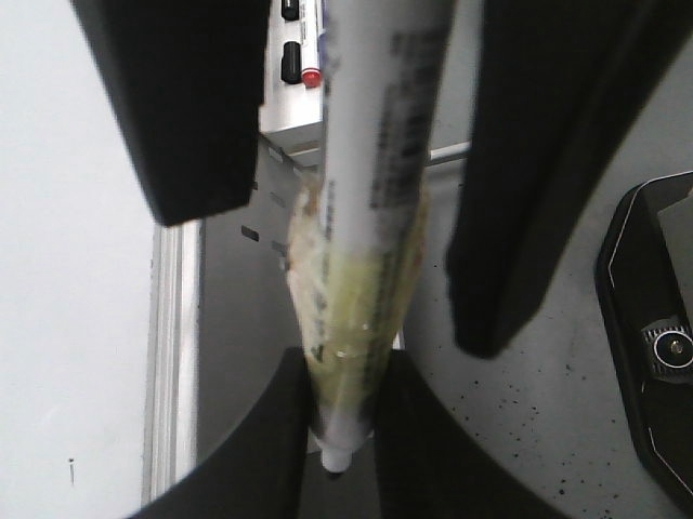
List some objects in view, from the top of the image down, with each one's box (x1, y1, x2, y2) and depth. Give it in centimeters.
- whiteboard: [0, 0, 154, 519], 22.1 cm
- black marker: [280, 41, 302, 84], 42.8 cm
- black plastic case: [596, 172, 693, 517], 86.1 cm

